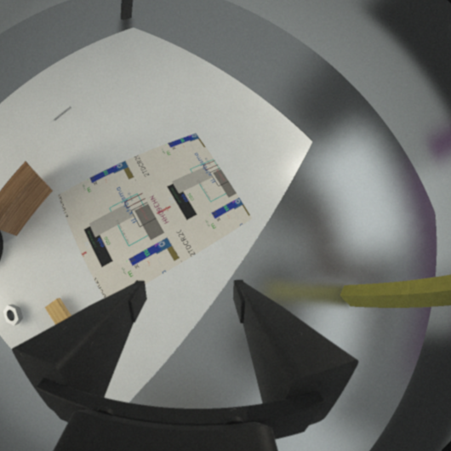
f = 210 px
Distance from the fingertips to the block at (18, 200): 12 inches.
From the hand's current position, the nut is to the left.
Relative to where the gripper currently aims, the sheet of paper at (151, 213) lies 3 inches to the left and 1 inch up.
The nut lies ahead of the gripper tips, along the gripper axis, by 3 inches.
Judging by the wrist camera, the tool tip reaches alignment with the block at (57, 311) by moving down.
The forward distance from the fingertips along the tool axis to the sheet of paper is 8 inches.
